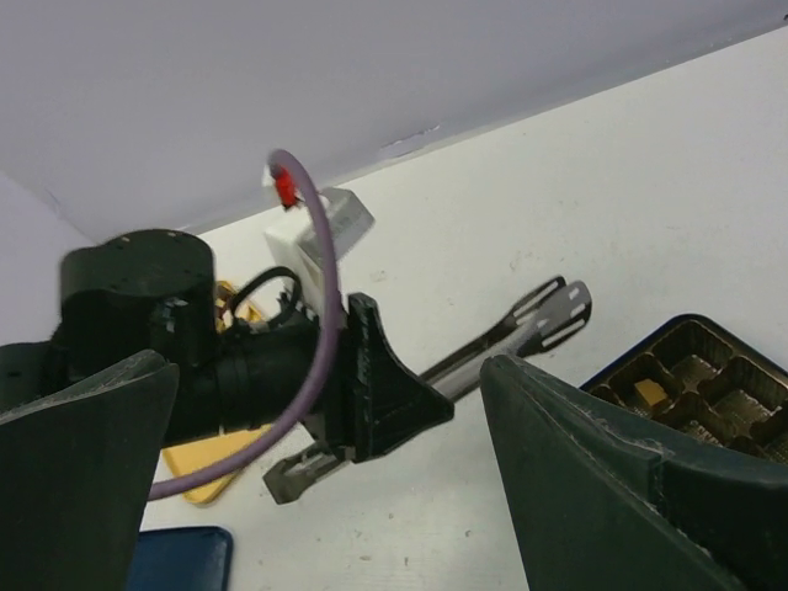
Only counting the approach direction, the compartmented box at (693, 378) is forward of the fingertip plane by 14.7 cm.
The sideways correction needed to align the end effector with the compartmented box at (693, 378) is 30.1 cm to the right.
